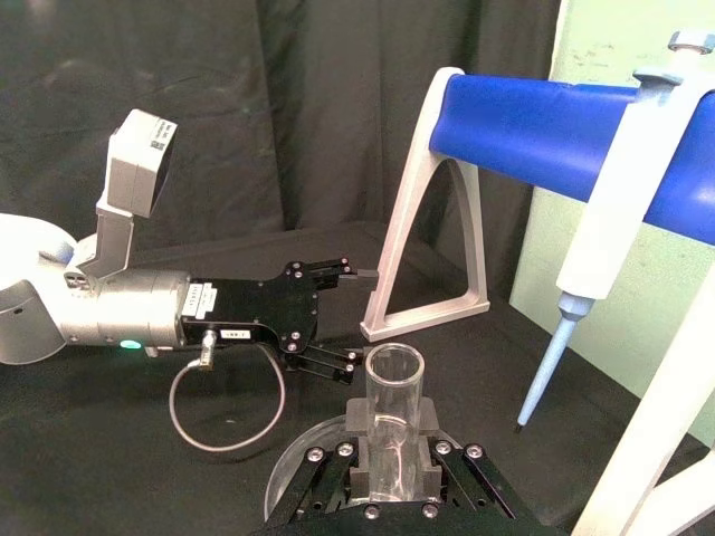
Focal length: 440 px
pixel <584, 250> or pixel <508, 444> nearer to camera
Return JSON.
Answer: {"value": "pixel <584, 250>"}
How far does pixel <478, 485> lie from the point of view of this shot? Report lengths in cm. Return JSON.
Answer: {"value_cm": 12.3}
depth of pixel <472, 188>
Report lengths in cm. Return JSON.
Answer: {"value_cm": 45.2}
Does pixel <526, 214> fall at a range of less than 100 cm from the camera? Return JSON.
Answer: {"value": true}
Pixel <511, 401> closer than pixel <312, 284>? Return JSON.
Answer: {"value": false}
